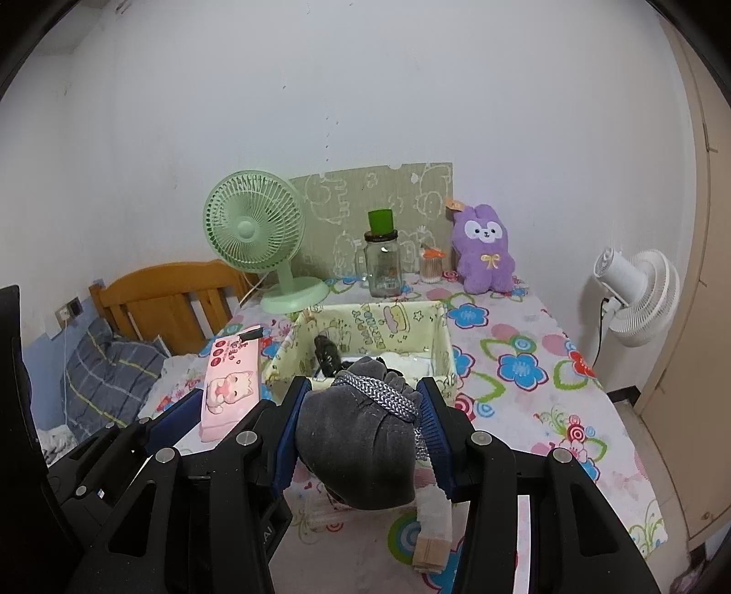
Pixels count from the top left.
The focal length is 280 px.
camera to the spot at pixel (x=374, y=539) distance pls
7.8 inches
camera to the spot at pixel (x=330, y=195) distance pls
26.2 inches
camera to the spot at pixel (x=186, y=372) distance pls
18.1 inches
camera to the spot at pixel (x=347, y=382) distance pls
4.2 inches
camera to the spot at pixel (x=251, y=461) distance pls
2.7 inches
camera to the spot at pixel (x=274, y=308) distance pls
24.8 inches
